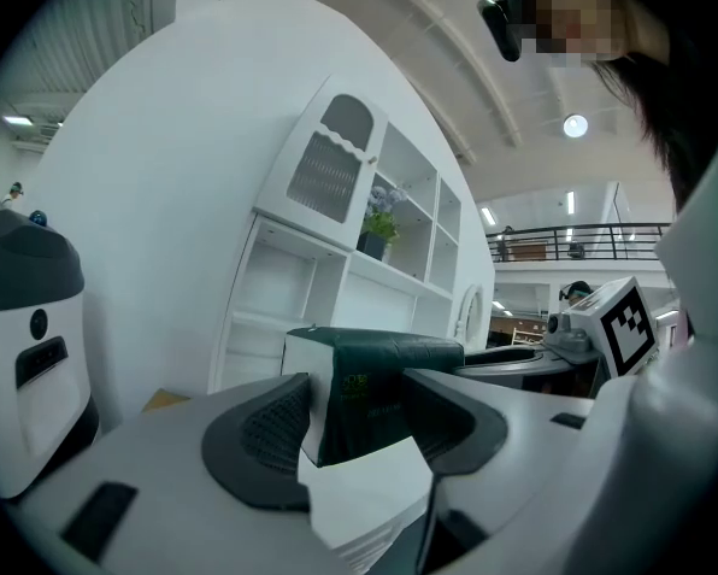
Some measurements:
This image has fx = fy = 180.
**Question:** What is the depth value of the pack at x=374, y=377?
**Answer:** Approximately 102 mm.

**Question:** How far apart are the pack at x=374, y=377 and the point at x=427, y=397 in real space, point to point?
**Answer:** Approximately 32 mm.

**Question:** Find the depth of the point at x=427, y=397.
**Answer:** Roughly 87 mm.

**Question:** Which one is less deep in the scene, the point at x=439, y=187 or the point at x=212, y=156?
**Answer:** It's the point at x=212, y=156.

**Question:** Report the depth value at the point at x=422, y=195.
**Answer:** Looks like 891 mm.

**Question:** Please verify whether the lens is less than 400 mm from the point at x=447, y=210. (Y/N)
**Answer:** N.

**Question:** Checking: how far is the point at x=339, y=426 from my camera right now?
**Answer:** I'd estimate 92 mm.

